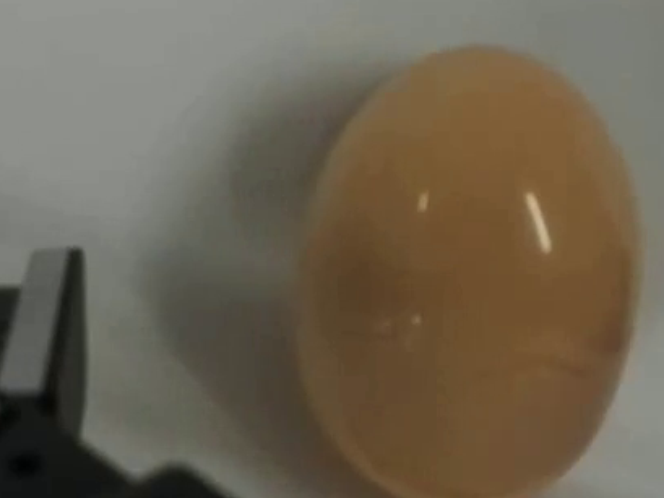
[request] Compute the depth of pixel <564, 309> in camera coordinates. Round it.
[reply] 15 cm.
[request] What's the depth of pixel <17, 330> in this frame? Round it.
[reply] 13 cm.
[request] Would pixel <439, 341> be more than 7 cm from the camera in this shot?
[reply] Yes.
